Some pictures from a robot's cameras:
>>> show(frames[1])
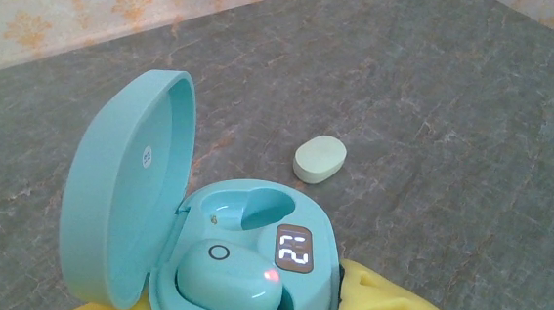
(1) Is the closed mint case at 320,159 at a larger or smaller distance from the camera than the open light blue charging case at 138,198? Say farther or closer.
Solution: Farther.
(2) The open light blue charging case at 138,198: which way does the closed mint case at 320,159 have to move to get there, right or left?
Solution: Left.
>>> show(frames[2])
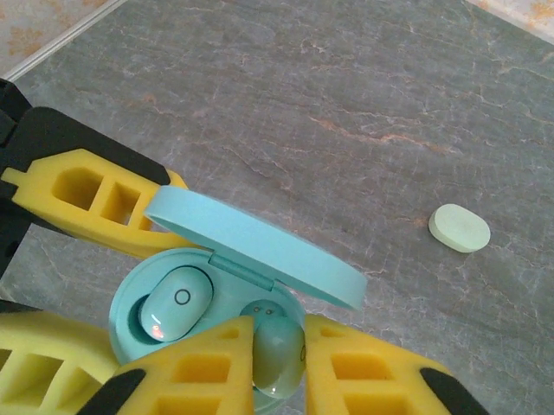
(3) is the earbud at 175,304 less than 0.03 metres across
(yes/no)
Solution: Yes.
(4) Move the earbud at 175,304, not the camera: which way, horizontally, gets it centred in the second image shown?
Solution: Right.
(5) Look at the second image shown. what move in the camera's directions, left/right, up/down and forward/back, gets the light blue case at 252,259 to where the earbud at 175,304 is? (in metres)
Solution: Left 0.022 metres, down 0.016 metres and forward 0.021 metres.
